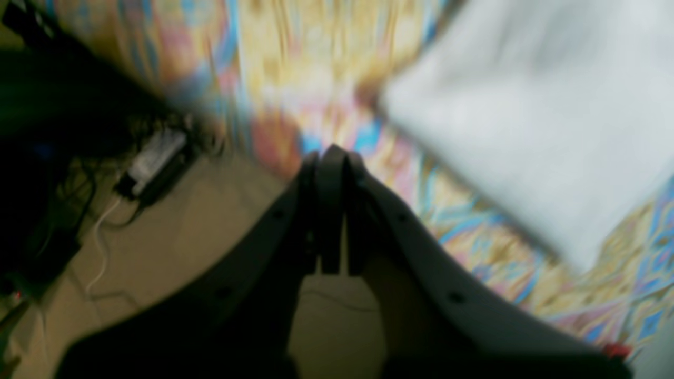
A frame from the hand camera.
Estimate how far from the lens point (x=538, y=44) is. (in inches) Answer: 6.2 in
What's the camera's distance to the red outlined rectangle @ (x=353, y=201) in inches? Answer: not in view
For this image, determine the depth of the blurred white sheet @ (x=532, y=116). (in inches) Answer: 6.6 in
